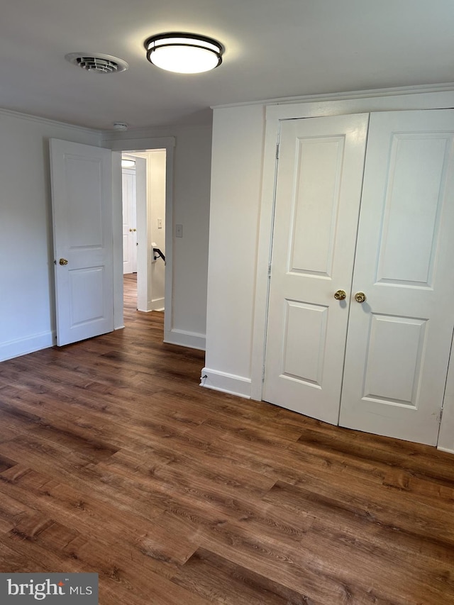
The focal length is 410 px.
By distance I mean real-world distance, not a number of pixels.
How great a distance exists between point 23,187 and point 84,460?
8.96ft

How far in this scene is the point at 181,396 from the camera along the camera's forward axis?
10.9ft

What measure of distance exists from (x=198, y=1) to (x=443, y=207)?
1752 mm

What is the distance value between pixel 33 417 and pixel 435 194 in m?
3.00

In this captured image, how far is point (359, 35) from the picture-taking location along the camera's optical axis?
1855mm

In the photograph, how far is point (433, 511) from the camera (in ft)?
6.88

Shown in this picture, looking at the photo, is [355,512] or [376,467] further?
[376,467]

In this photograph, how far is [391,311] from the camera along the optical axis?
2.67 metres

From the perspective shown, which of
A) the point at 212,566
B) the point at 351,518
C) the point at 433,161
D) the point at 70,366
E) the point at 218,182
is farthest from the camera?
the point at 70,366

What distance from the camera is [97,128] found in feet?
14.4

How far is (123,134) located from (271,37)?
2.96m

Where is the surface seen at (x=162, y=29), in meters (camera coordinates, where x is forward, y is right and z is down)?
(1.89, -0.29, -1.25)

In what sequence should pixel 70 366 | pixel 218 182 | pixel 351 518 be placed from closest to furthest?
pixel 351 518
pixel 218 182
pixel 70 366

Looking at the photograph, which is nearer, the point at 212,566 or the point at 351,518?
the point at 212,566

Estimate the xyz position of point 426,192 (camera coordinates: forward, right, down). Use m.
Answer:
(2.49, 1.21, -0.66)

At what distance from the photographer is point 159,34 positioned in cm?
194

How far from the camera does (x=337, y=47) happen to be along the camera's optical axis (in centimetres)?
200

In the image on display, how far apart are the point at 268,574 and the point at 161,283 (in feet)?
15.5

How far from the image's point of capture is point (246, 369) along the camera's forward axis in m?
3.31

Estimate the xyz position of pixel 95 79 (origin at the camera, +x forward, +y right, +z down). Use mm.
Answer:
(2604, -829, -1404)

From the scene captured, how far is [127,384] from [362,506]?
209 cm

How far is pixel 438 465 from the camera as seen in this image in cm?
250

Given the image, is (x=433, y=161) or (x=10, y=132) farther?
(x=10, y=132)
